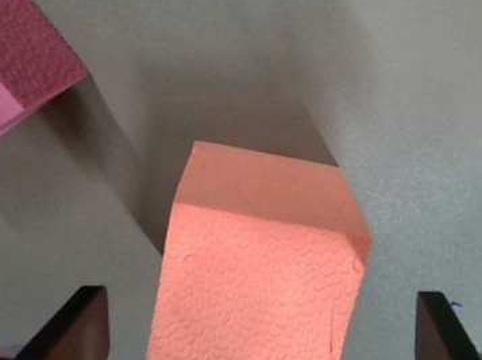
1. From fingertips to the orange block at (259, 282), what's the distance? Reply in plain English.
Measured at the fingertips, my distance to the orange block at (259, 282) is 1.7 cm.
